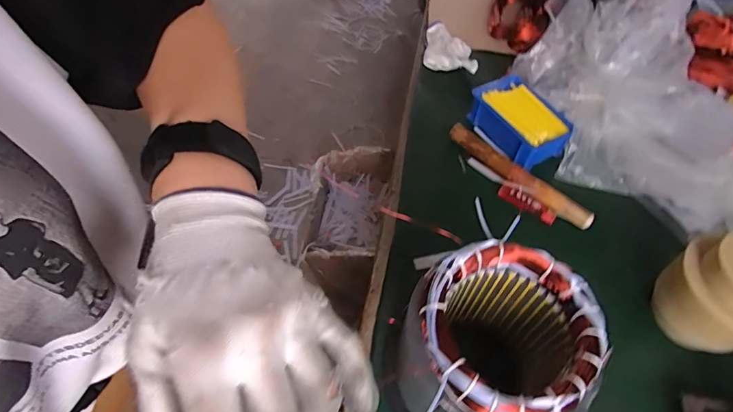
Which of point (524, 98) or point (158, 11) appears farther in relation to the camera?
point (524, 98)

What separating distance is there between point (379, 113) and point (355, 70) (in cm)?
37.4

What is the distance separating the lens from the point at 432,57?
2.529ft

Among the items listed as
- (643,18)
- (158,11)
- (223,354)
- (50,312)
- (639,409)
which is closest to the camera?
(223,354)

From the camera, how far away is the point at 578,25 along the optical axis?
0.686 meters

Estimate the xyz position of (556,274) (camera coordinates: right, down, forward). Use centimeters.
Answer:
(15.7, 5.6, 34.6)

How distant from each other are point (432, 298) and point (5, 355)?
0.242m

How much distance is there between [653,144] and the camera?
2.047 feet

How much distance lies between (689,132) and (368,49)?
5.792ft

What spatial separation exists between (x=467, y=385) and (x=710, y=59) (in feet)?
3.116

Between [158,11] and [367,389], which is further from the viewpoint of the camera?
[158,11]

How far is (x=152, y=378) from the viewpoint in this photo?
0.192 m

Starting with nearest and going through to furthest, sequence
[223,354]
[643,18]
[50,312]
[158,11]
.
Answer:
1. [223,354]
2. [50,312]
3. [158,11]
4. [643,18]

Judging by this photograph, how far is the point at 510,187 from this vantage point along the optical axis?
24.05 inches

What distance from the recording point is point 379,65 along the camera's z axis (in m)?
2.079

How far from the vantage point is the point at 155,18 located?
0.841 ft

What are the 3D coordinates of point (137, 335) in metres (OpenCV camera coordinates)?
(-0.100, 0.057, 0.193)

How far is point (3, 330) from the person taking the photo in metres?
0.178

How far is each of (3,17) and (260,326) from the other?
0.164 metres

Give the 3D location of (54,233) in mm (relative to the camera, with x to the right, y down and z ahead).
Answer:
(-136, 12, 194)

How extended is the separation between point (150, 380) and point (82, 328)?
63 millimetres

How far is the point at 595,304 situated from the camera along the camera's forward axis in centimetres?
32.9

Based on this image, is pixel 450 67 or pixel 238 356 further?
pixel 450 67
